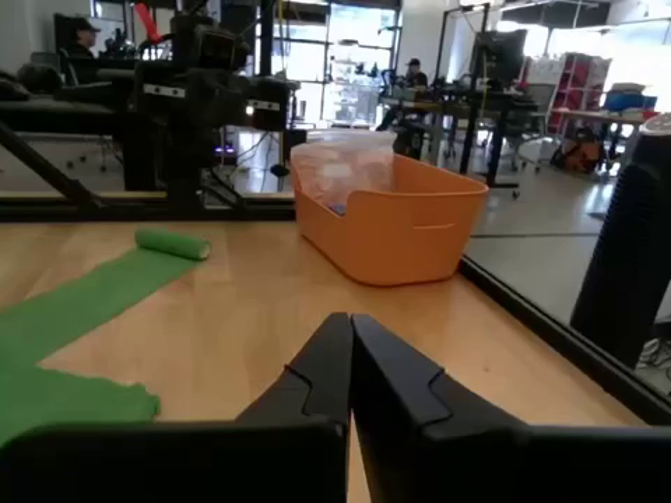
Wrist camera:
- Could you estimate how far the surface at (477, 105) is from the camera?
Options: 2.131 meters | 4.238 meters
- 4.238 meters
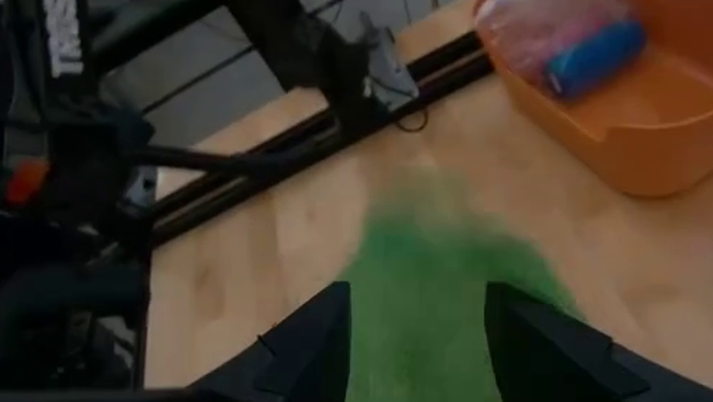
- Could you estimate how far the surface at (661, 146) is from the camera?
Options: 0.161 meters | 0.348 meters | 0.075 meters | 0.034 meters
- 0.348 meters
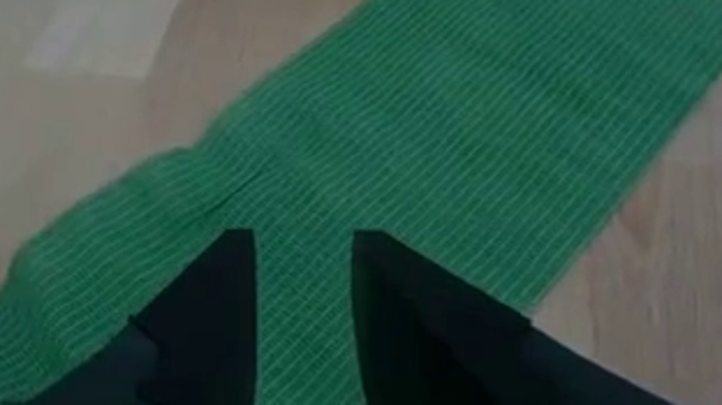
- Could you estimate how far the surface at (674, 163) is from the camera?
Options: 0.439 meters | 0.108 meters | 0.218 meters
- 0.218 meters
